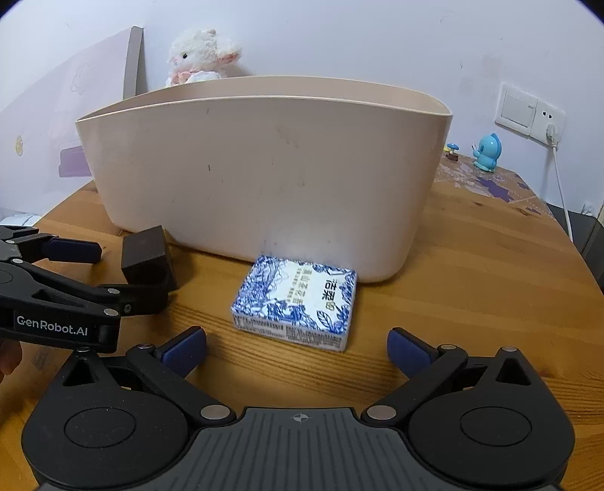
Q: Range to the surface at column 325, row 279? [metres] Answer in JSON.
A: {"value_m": 0.162}
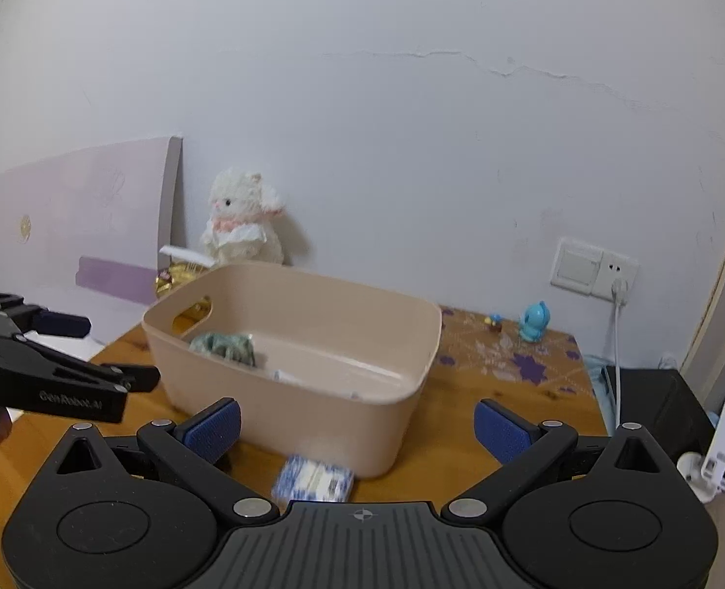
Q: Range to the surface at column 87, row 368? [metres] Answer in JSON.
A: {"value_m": 0.154}
